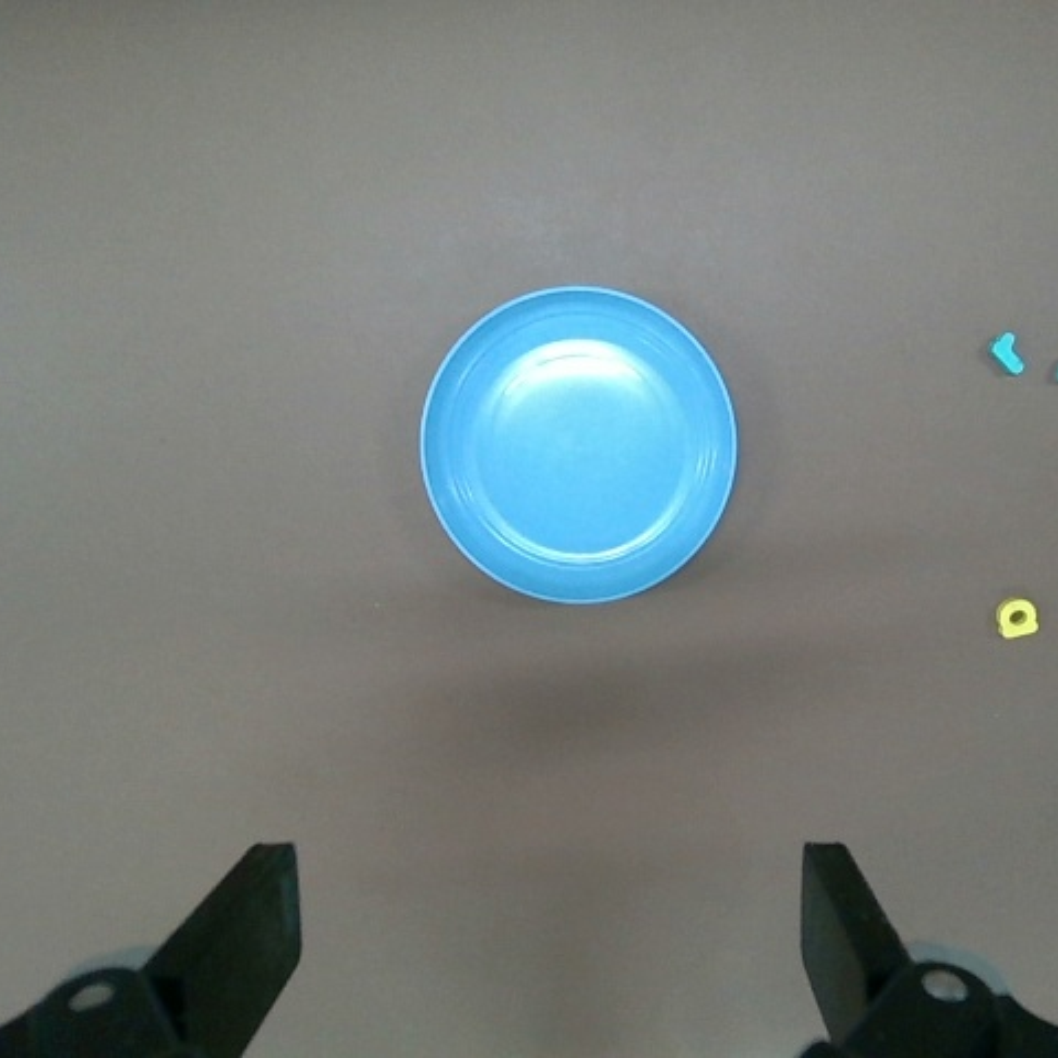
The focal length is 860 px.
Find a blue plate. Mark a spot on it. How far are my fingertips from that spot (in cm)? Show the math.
Where the fingertips would meet: at (552, 861), depth: about 16.4 cm
Blue plate: at (580, 444), depth: about 55.3 cm
Forward = object depth - fingertip depth = 55.3 - 16.4 = 38.9 cm
Right of the fingertips: about -0.6 cm
Down from the fingertips: about -12.3 cm
Straight-line distance = sqrt(forward^2 + right^2 + down^2) = sqrt(38.9^2 + (-0.6)^2 + (-12.3)^2) = 40.8 cm
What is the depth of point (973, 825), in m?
0.61
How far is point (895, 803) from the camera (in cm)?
60.3
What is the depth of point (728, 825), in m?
0.61
